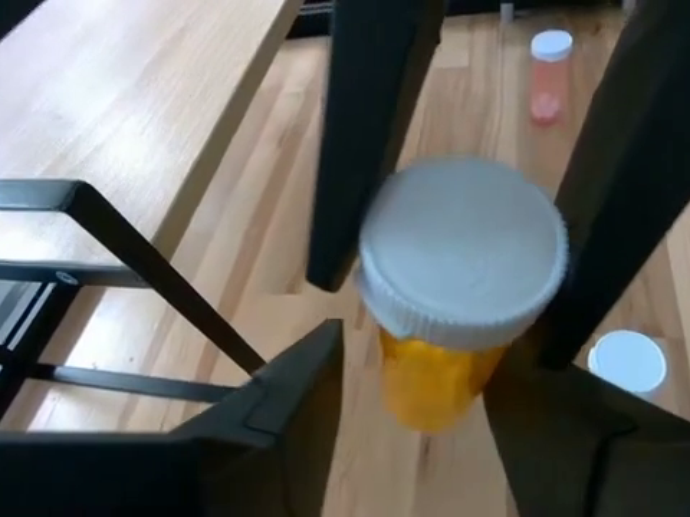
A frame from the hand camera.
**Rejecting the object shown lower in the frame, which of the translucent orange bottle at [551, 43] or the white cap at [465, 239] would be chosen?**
The translucent orange bottle.

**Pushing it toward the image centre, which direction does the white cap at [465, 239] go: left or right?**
Left.

